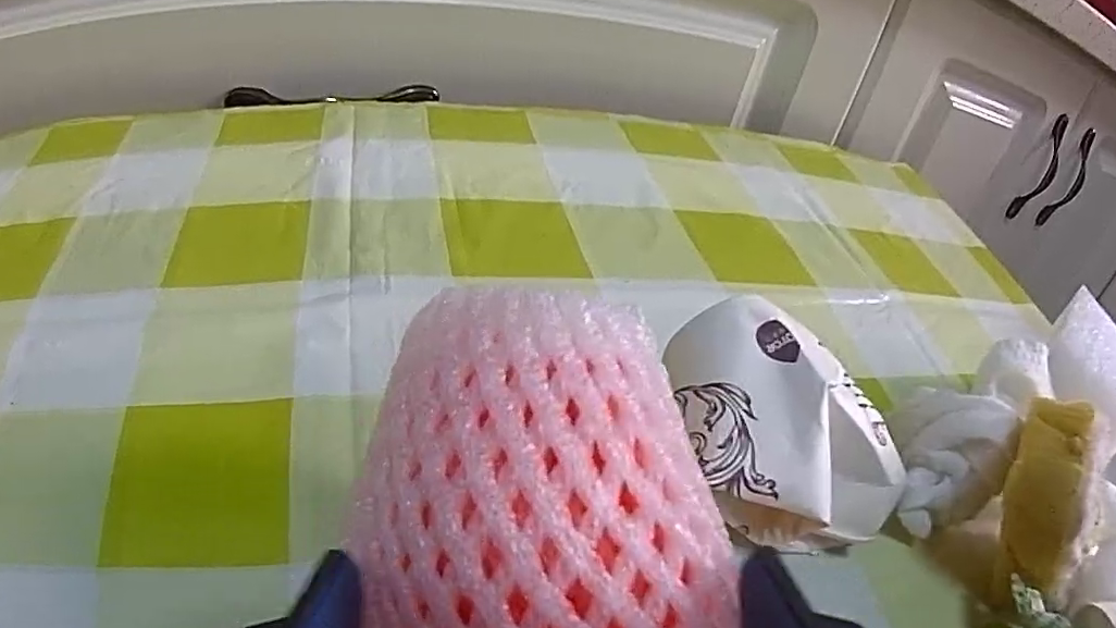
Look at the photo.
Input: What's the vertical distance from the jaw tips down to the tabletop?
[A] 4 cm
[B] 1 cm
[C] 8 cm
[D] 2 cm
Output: A
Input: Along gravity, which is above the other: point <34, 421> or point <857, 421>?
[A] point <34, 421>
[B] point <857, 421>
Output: B
